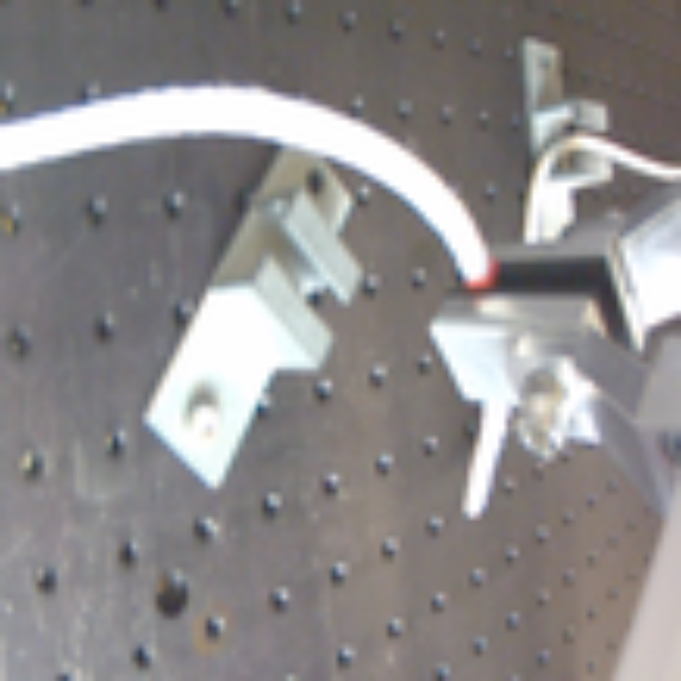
1. Where in the image can you see any leaning fixture?
(259, 309)
2. I'd like the distance from the camera to point (440, 28). Use centimeters. Write numbers in words.
twenty-seven centimetres
3. What is the distance between the camera and point (559, 53) (centimeters)? Write numbers in words.
thirty-three centimetres
